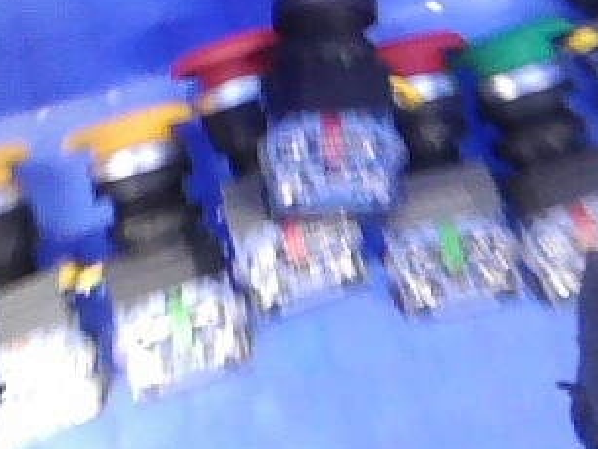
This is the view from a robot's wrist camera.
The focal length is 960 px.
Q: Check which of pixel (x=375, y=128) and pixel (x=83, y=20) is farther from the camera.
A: Pixel (x=83, y=20)
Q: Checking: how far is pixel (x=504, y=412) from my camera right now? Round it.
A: 29 centimetres
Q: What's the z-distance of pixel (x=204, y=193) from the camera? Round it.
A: 28 centimetres
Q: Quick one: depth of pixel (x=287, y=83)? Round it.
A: 25 centimetres
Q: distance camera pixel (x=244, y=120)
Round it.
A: 27 centimetres
